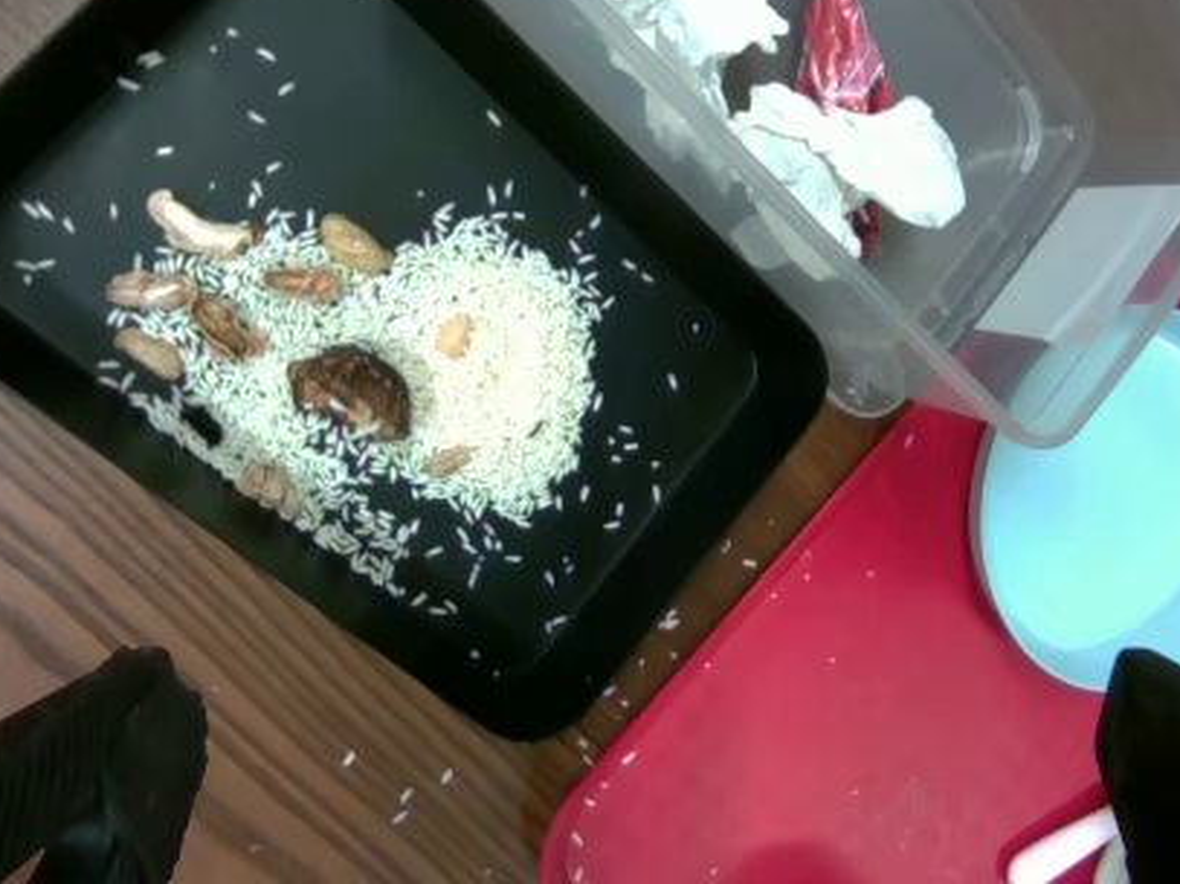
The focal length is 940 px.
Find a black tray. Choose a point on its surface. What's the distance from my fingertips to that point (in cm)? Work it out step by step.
Where the fingertips would meet: pixel (641, 698), depth ≈ 9.5 cm
Black tray: pixel (433, 111), depth ≈ 34.0 cm
Forward = object depth − fingertip depth = 34.0 − 9.5 = 24.5 cm
Right of the fingertips ≈ -7.8 cm
Down from the fingertips ≈ -12.6 cm
Distance = √(forward² + right² + down²) = √(24.5² + (-7.8)² + (-12.6)²) = 28.6 cm
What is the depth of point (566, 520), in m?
0.367
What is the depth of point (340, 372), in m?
0.325
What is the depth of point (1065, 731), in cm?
46.1
